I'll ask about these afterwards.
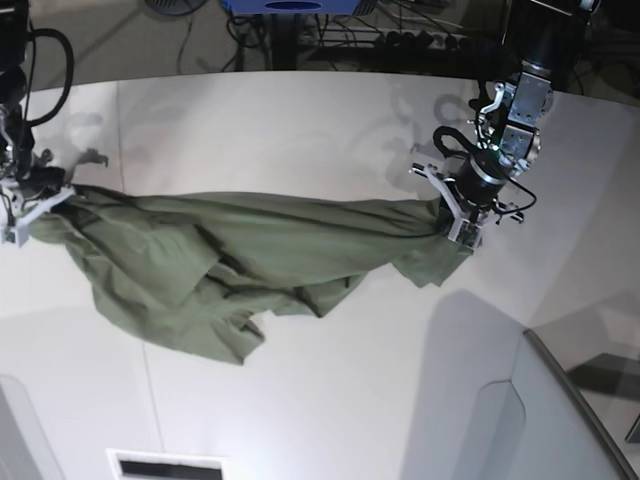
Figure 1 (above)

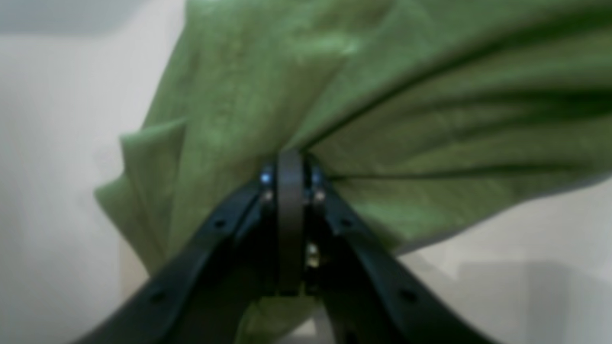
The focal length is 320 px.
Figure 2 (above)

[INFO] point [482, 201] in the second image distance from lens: 0.112 metres.
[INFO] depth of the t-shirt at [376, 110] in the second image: 0.110 metres.
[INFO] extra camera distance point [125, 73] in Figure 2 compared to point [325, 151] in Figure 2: 0.026 metres.
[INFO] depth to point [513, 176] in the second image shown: 0.112 metres.
